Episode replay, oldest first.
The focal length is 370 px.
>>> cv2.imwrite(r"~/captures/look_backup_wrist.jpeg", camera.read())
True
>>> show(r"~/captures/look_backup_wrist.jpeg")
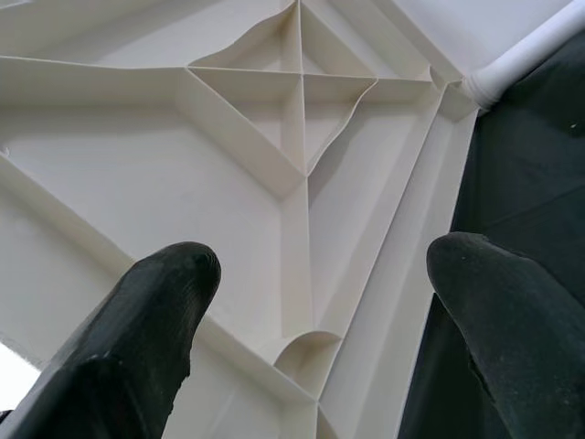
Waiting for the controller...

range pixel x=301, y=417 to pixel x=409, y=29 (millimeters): 447
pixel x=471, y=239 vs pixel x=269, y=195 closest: pixel x=471, y=239
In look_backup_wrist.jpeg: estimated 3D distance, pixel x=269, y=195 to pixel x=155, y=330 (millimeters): 163
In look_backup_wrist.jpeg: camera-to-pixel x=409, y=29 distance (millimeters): 446
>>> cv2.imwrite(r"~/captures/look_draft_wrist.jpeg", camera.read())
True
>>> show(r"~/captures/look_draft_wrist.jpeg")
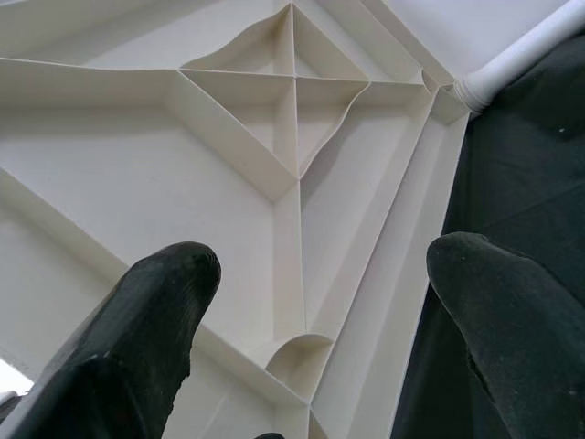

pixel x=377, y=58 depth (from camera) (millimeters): 454
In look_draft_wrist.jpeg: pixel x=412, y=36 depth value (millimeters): 452
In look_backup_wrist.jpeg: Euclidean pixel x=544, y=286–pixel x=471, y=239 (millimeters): 26
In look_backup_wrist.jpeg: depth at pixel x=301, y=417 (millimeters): 150
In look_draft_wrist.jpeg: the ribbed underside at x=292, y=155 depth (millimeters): 232
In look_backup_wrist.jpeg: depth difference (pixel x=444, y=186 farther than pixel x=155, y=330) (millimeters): 292
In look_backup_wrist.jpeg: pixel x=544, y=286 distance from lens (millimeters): 66
